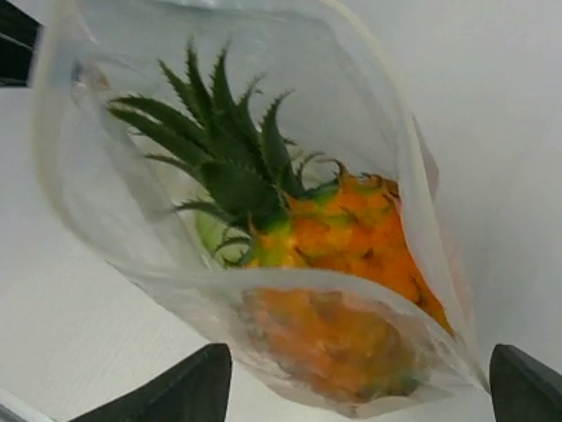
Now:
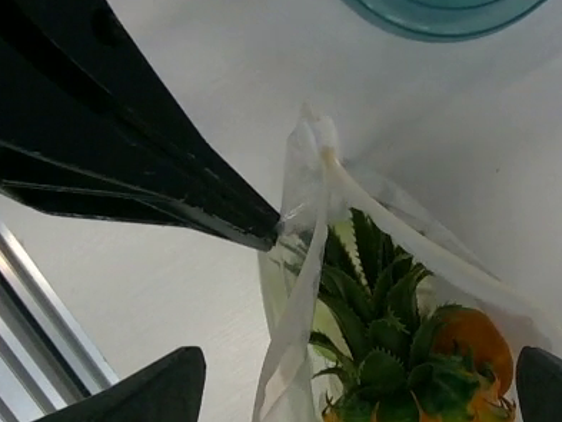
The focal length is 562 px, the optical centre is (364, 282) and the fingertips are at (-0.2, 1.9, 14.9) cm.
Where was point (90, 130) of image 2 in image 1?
out of view
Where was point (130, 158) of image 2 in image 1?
out of view
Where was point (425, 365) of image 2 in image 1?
[281, 167]
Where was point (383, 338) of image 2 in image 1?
[229, 154]
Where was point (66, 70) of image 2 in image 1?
out of view
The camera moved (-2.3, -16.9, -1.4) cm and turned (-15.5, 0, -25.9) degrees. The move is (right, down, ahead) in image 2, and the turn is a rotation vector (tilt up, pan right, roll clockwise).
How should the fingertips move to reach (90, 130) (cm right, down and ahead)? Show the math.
Match in image 1: out of view, so can't triangulate
Estimated depth ≈ 13.5 cm
Right of the camera = (x − centre x) × depth / focal length = (90 − 364) × 13.5 / 562 = -6.6 cm
Down from the camera = (y − centre y) × depth / focal length = (130 − 282) × 13.5 / 562 = -3.7 cm
From the fingertips = (right, down, depth) − fingertips = (-6.6, -3.7, 13.5) − (-0.2, 1.9, 14.9) = (-6.4, -5.6, -1.4) cm
Between the fingers? no
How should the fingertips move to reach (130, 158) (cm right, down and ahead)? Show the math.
Match in image 1: out of view, so can't triangulate
Estimated depth ≈ 14.4 cm
Right of the camera = (x − centre x) × depth / focal length = (130 − 364) × 14.4 / 562 = -6.0 cm
Down from the camera = (y − centre y) × depth / focal length = (158 − 282) × 14.4 / 562 = -3.2 cm
From the fingertips = (right, down, depth) − fingertips = (-6.0, -3.2, 14.4) − (-0.2, 1.9, 14.9) = (-5.8, -5.1, -0.5) cm
Between the fingers? no
